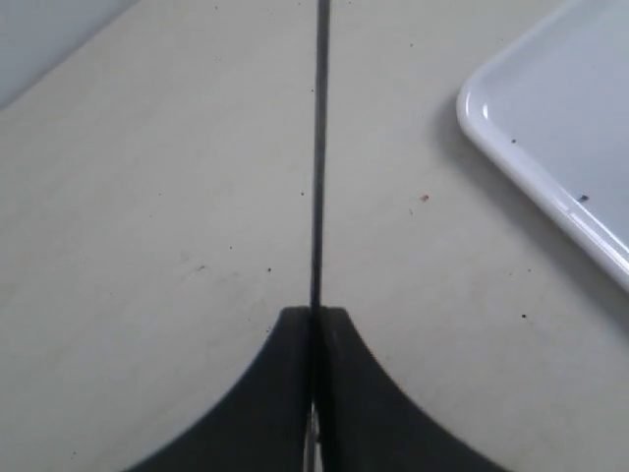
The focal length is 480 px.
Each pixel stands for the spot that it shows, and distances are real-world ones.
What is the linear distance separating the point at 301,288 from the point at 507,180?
0.132 m

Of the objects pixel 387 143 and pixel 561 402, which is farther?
pixel 387 143

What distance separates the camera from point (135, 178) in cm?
33.8

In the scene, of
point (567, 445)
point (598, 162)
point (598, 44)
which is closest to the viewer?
point (567, 445)

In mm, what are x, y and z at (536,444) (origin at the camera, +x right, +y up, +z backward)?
(105, -108, -229)

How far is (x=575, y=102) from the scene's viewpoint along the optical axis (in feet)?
0.903

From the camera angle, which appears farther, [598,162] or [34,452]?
[34,452]

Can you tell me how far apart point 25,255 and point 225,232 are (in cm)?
14.9

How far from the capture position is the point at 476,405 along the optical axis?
240 mm

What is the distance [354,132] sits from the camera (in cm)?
30.7

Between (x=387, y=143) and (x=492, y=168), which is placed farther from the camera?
(x=387, y=143)

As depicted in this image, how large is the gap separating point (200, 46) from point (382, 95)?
0.148m

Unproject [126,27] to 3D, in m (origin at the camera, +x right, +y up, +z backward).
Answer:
(-0.148, 0.149, -0.389)

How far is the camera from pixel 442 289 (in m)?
0.262

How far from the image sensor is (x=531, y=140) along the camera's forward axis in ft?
0.903

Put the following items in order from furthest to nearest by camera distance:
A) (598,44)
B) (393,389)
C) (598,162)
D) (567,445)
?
(598,44) > (598,162) > (567,445) > (393,389)

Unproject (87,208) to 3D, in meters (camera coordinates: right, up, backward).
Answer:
(-0.156, 0.004, -0.339)

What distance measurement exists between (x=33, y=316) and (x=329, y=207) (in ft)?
0.683

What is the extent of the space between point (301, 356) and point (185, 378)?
0.216m

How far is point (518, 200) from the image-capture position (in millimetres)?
267

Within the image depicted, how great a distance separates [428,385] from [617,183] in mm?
145

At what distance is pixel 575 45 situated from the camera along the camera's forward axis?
11.26 inches

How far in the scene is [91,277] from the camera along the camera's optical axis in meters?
0.320
